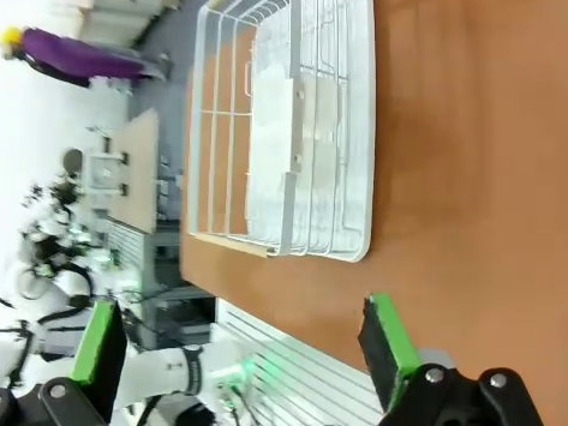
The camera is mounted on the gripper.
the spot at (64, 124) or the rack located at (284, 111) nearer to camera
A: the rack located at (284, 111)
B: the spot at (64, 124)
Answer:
A
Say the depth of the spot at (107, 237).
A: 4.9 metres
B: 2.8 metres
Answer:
B
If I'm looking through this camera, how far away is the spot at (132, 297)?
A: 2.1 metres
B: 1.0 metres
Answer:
A
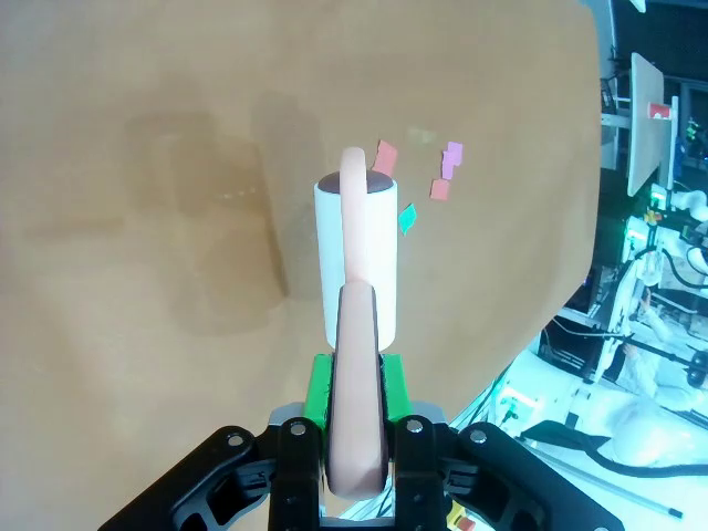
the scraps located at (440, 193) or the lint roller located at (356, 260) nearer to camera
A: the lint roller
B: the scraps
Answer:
A
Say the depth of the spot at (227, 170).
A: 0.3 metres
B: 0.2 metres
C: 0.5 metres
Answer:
B
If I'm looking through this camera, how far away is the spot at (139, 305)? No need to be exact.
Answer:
0.2 metres
